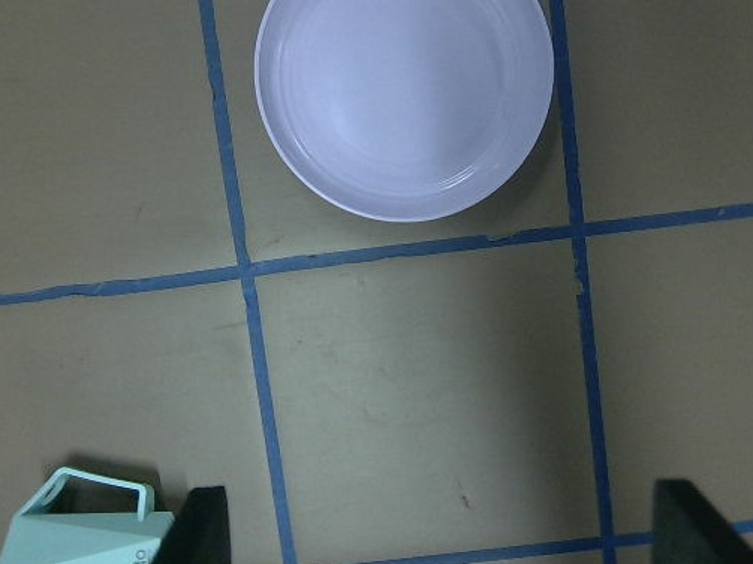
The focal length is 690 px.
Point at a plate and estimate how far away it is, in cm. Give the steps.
Location: (406, 66)
Edges: (255, 69), (553, 69)
Apparent size = 553 - 255 = 298 px
Physical size ~ 20.1 cm
Depth = focal length * physical size / apparent size = 690 * 20.1 / 298 = 46.5 cm
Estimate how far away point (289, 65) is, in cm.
48.0
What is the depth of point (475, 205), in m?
0.50
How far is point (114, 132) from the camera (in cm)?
49.9
